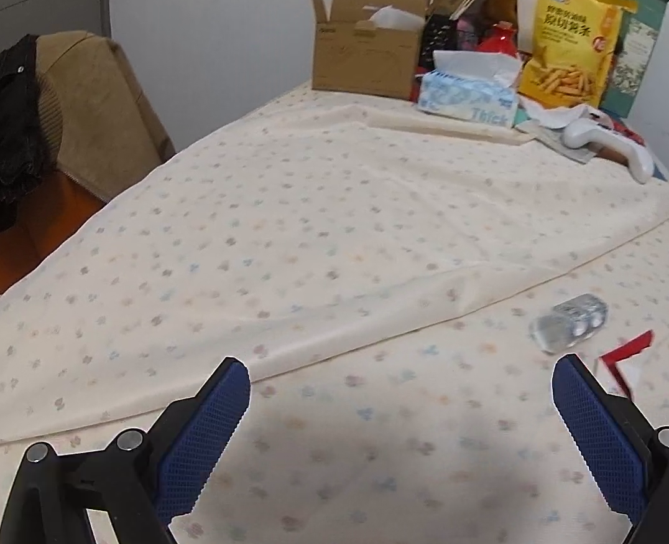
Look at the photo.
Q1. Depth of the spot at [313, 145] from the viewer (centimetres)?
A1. 40.7 centimeters

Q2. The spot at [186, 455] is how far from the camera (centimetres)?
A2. 7.8 centimeters

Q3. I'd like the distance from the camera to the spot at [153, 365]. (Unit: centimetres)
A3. 19.4 centimeters

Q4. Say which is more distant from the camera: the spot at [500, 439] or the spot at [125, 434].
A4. The spot at [500, 439]

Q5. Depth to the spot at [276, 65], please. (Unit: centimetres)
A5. 103.8 centimeters

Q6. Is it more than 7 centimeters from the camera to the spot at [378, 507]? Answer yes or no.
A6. Yes

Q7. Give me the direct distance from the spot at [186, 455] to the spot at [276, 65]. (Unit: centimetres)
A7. 117.6 centimeters

